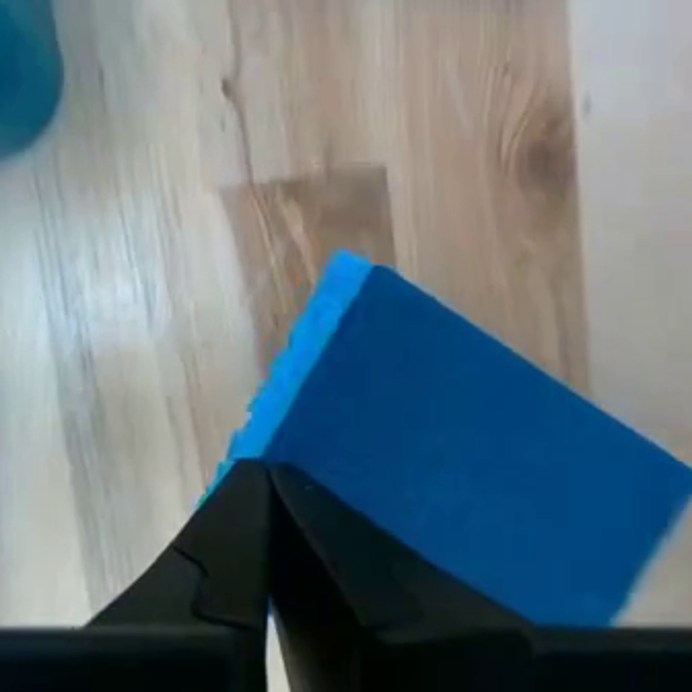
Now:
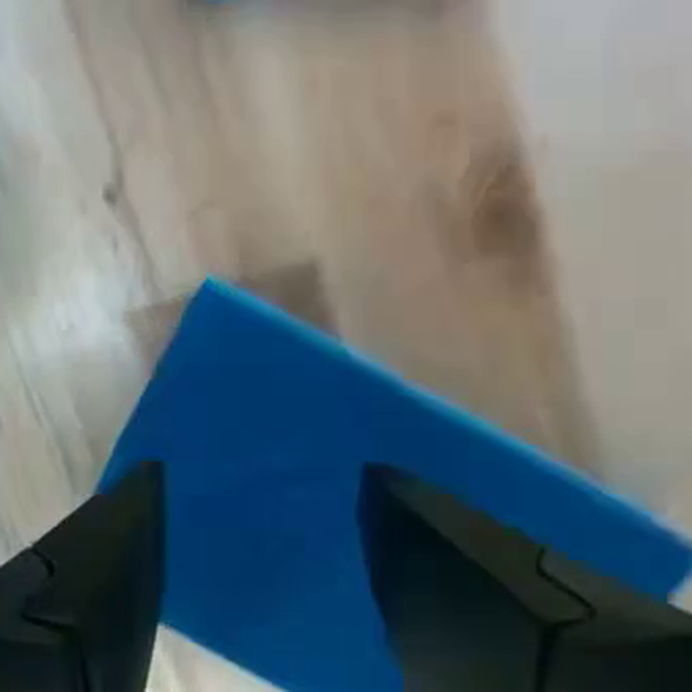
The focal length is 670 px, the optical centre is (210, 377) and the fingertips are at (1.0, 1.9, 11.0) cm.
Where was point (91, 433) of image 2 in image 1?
[174, 286]
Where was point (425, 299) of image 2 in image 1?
[469, 216]
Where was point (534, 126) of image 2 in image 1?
[581, 89]
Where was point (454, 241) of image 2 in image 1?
[501, 173]
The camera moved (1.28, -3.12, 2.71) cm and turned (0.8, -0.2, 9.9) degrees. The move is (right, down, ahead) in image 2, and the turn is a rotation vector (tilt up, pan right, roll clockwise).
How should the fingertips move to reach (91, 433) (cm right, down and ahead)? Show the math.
Same point in image 1: (174, 286)
Lens distortion: small
Without the rotation = (174, 286) rotated by (-0.8, 0.2, -9.9) degrees = (162, 303)
Disparity in y = 303 - 433 = -130 px
Pixels from centre = 303 - 377 = -74 px
Depth = (focal length * move down - pixels from centre * move ahead) / disparity = (670 * (-3.12) - (-74) * 2.71) / (-130) = (-2090.4 - (-200.54)) / (-130) = -1889.86 / (-130) = 14.5 cm
Right of the camera = (x - centre x) * depth / focal length = (91 - 210) * 14.5 / 670 = -2.6 cm
Down from the camera = (y - centre y) * depth / focal length = (433 - 377) * 14.5 / 670 = 1.2 cm
From the fingertips = (right, down, depth) - fingertips = (-2.6, 1.2, 14.5) - (1.0, 1.9, 11.0) = (-3.6, -0.7, 3.5) cm
Between the fingers? no
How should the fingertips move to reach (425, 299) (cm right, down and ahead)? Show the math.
Same point in image 1: (469, 216)
Lens distortion: small
Without the rotation = (469, 216) rotated by (-0.8, 0.2, -9.9) degrees = (440, 183)
Disparity in y = 183 - 299 = -116 px
Pixels from centre = 183 - 377 = -194 px
Depth = (focal length * move down - pixels from centre * move ahead) / disparity = (670 * (-3.12) - (-194) * 2.71) / (-116) = (-2090.4 - (-525.74)) / (-116) = -1564.66 / (-116) = 13.5 cm
Right of the camera = (x - centre x) * depth / focal length = (425 - 210) * 13.5 / 670 = 4.3 cm
Down from the camera = (y - centre y) * depth / focal length = (299 - 377) * 13.5 / 670 = -1.6 cm
From the fingertips = (right, down, depth) - fingertips = (4.3, -1.6, 13.5) - (1.0, 1.9, 11.0) = (3.3, -3.5, 2.5) cm
Between the fingers? no
